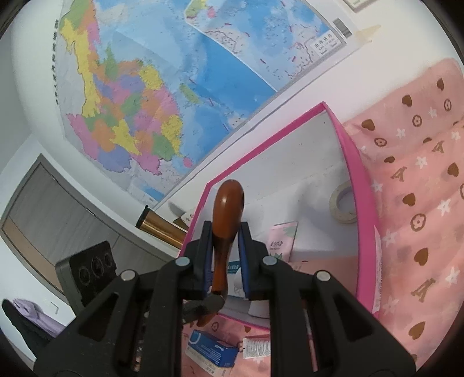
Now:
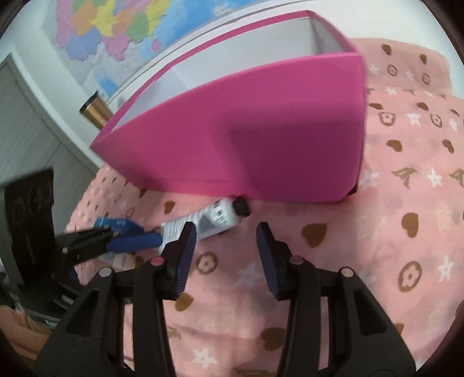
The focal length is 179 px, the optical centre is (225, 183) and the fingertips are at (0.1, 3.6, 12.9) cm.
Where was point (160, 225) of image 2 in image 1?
[242, 339]
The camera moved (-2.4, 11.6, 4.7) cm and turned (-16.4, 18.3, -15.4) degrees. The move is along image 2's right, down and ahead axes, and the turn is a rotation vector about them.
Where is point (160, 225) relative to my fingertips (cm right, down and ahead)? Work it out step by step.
Same point in image 1: (242, 339)
Lens distortion: too large to triangulate
Estimated depth ≈ 17.7 cm
Right of the camera ≈ -6.9 cm
Down from the camera ≈ 4.4 cm
Offset = (right, down, depth) − fingertips = (-6.9, 4.4, 17.7) − (0.1, 3.6, 12.9) = (-7.0, 0.8, 4.8) cm
Would closing now pinch that exact spot? no
